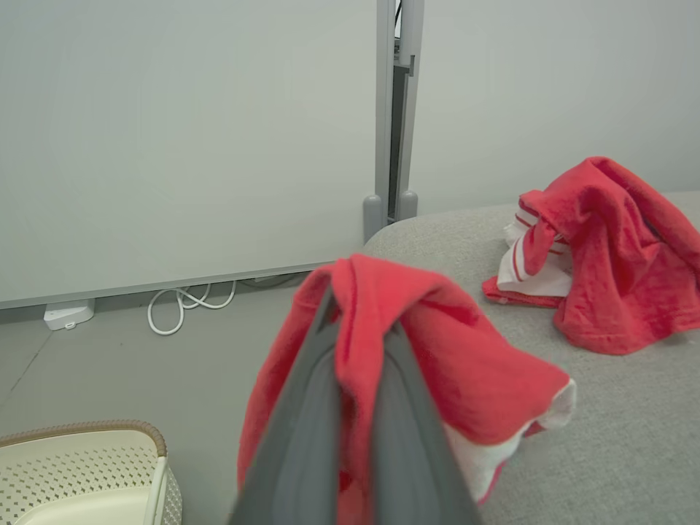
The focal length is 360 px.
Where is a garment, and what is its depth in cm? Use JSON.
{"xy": [655, 279], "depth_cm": 24.6}
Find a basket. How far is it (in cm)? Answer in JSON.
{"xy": [74, 475], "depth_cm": 46.5}
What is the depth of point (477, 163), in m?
0.725
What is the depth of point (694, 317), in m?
0.237
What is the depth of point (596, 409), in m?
0.221
